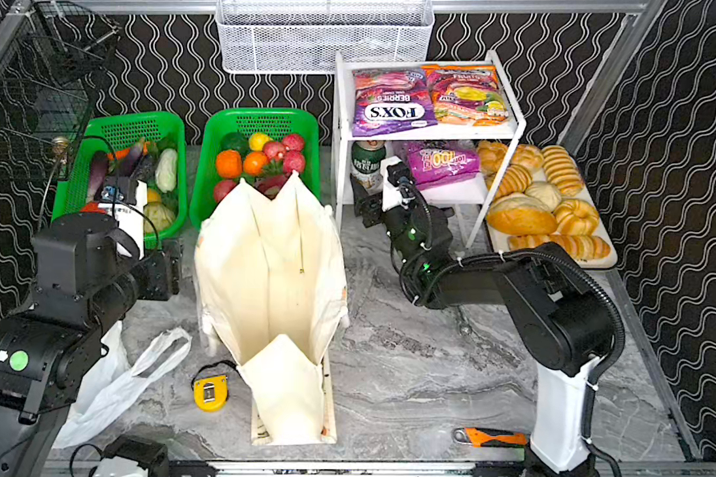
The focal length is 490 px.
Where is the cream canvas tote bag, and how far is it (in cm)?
(269, 278), 98.9 cm
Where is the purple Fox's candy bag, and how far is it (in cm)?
(382, 100), 79.5 cm
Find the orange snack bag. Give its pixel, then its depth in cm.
(472, 96), 80.0 cm
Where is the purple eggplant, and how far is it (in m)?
(101, 163), 1.163 m
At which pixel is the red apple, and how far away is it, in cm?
(293, 160), 114.0 cm
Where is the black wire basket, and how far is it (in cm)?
(27, 112), 95.3 cm
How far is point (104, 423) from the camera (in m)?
0.773
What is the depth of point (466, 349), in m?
0.907
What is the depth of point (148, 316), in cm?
95.2
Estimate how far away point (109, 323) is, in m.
0.483
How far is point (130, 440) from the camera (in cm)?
68.9
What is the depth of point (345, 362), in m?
0.892
